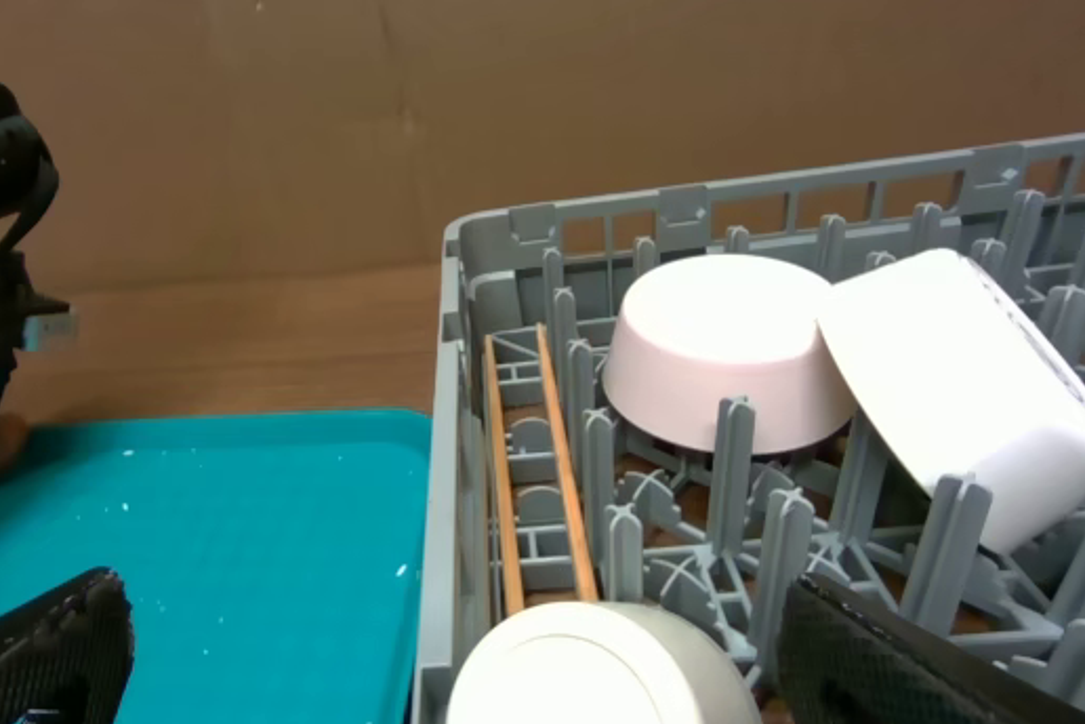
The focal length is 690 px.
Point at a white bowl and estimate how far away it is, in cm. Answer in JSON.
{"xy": [985, 411], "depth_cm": 21.4}
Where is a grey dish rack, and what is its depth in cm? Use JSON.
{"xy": [1020, 203], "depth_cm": 38.2}
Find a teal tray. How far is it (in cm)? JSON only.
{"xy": [251, 516], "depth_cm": 36.8}
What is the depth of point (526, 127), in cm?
55.7
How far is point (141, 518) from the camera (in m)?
0.38
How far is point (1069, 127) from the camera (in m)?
0.51
